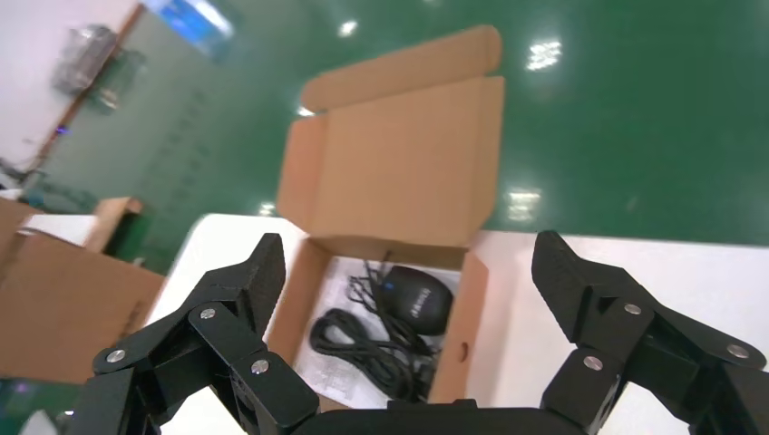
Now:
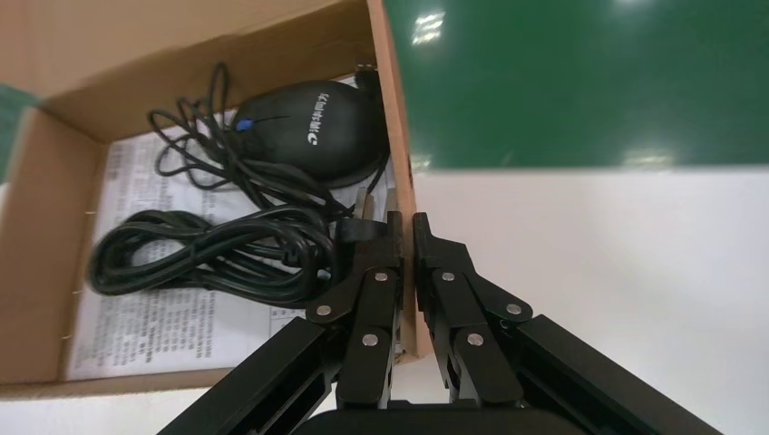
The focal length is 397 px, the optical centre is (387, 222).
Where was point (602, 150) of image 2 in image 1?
[726, 213]
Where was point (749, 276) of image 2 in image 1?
out of view
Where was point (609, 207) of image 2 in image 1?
[734, 268]
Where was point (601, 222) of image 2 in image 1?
[725, 281]
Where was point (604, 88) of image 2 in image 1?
[729, 153]
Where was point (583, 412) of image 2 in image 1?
on the gripper
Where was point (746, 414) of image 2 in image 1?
out of view
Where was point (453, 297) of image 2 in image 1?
on the gripper
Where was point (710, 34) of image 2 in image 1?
out of view
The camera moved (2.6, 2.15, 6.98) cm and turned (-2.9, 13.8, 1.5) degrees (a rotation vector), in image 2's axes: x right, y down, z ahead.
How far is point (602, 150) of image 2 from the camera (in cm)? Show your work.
In image 1: (726, 213)
Lens distortion: small
With the camera's turn undone = (726, 213) rotated by (2.9, -13.8, -1.5) degrees = (587, 189)
Shift in y = 189 - 150 = 39 px
Pixels from centre = 189 - 222 = -33 px
Depth = (focal length · move down - pixels from centre · move ahead) / shift = (397 · 2.15 - (-33) · 6.98) / 39 = (853.55 - (-230.34)) / 39 = 1083.89 / 39 = 27.8 cm
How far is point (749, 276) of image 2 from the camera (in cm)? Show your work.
In image 1: out of view, so can't triangulate
Depth by eye ≈ 22.1 cm
